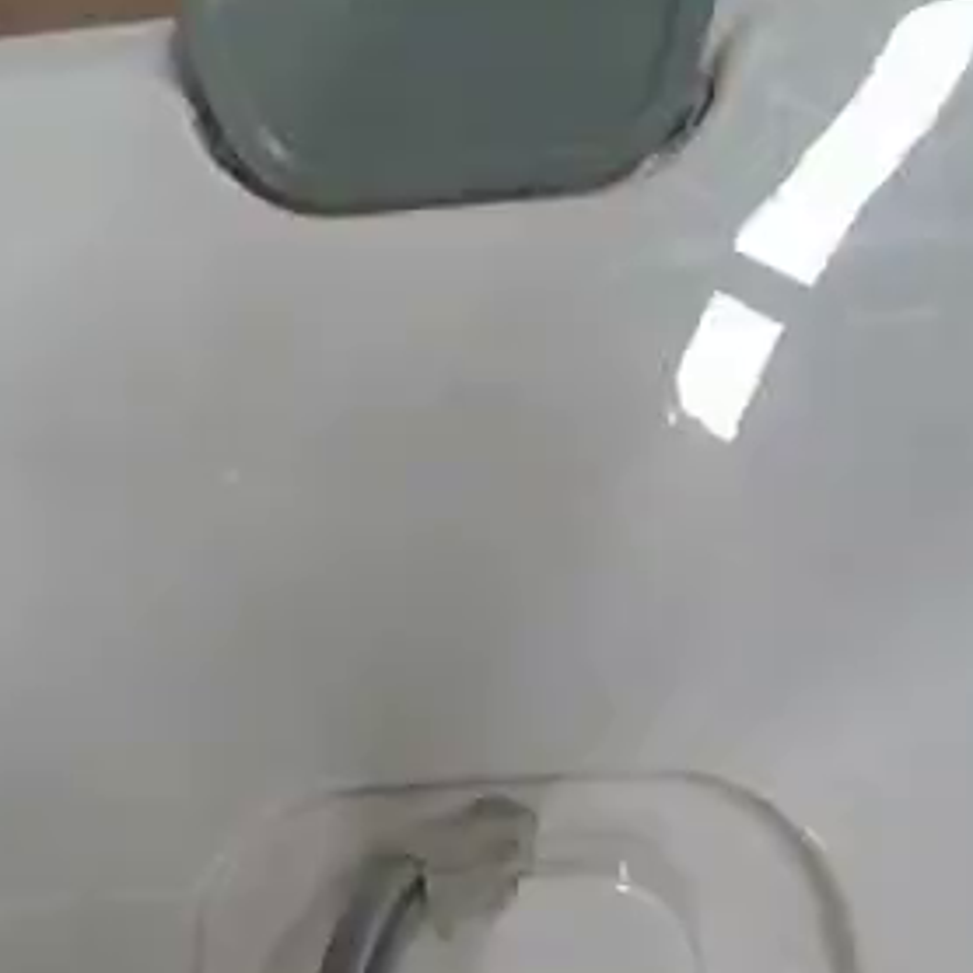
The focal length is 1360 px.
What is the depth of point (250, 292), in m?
0.16
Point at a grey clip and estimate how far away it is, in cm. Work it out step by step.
Position in the image: (488, 71)
Opposite edges: (200, 106), (700, 45)
Apparent span = sqrt((700 - 200)^2 + (106 - 45)^2) = 504 px
Actual span: about 5.7 cm
Depth = focal length * actual span / apparent span = 1360 * 5.7 / 504 = 15.4 cm
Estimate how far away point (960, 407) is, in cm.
16.0
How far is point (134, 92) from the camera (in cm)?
16.2
